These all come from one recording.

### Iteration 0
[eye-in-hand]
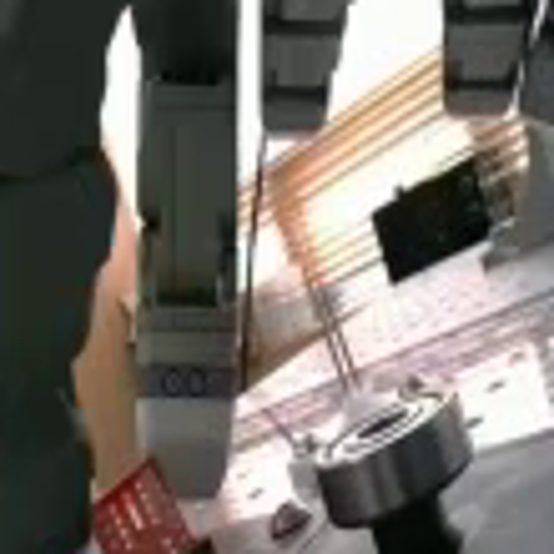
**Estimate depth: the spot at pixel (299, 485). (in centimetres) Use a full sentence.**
From the viewpoint of this photo, the spot at pixel (299, 485) is 20.3 centimetres away.


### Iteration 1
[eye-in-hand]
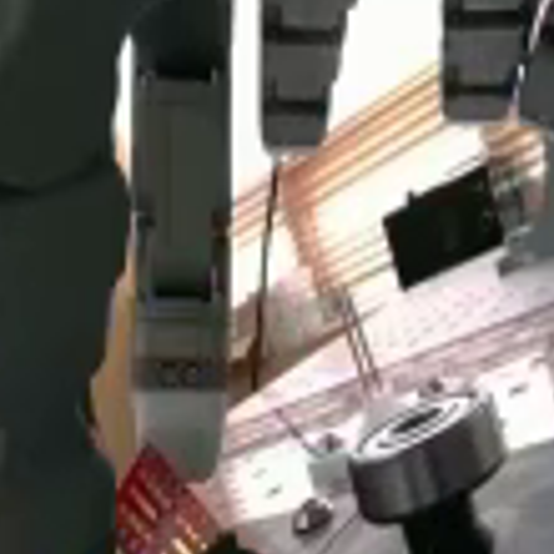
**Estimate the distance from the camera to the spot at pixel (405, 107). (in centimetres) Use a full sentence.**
The z-distance from the camera to the spot at pixel (405, 107) is 289.2 centimetres.

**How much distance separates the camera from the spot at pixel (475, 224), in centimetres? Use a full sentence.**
Measured from the camera, the spot at pixel (475, 224) is 255.8 centimetres away.


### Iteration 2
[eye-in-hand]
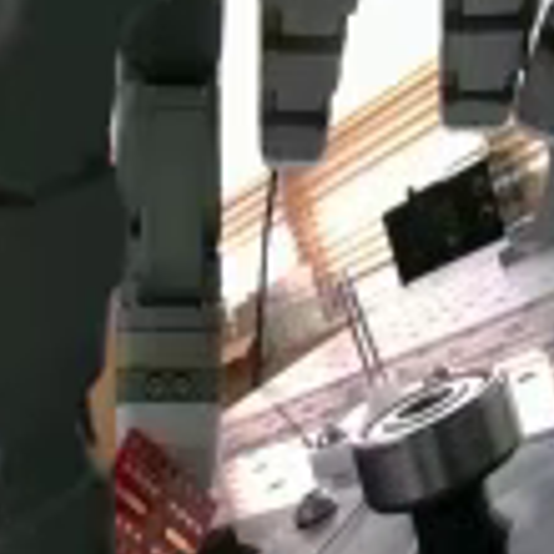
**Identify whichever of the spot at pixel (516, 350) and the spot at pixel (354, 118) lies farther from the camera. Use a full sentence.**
Of the spot at pixel (516, 350) and the spot at pixel (354, 118), the more distant from the viewpoint is the spot at pixel (354, 118).

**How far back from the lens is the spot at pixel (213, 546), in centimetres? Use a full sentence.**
Looking through the camera, the spot at pixel (213, 546) is about 13.4 centimetres away.

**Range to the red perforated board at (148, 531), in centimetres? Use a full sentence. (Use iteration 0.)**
The depth of the red perforated board at (148, 531) is 14.1 centimetres.

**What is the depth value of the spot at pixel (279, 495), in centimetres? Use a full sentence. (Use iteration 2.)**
The camera sees the spot at pixel (279, 495) at a depth of 20.2 centimetres.

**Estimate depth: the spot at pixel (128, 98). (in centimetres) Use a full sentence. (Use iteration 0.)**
Measured from the camera, the spot at pixel (128, 98) is 383.8 centimetres away.

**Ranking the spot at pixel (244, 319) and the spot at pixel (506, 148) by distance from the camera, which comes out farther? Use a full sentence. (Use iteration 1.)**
Comparing the spot at pixel (506, 148) and the spot at pixel (244, 319), the more distant object is the spot at pixel (244, 319).

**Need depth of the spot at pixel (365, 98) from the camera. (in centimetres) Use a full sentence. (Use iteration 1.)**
Along the camera's viewing axis, the spot at pixel (365, 98) is 300.0 centimetres out.

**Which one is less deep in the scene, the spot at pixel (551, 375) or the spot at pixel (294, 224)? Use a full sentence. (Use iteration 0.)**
Of the two, the spot at pixel (551, 375) and the spot at pixel (294, 224), the one nearest the camera is the spot at pixel (551, 375).

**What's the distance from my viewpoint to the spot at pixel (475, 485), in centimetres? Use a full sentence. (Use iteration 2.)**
The spot at pixel (475, 485) is at a depth of 9.6 centimetres.

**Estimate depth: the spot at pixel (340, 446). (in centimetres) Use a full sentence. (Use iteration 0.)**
The estimated depth of the spot at pixel (340, 446) from the camera is 11.0 centimetres.

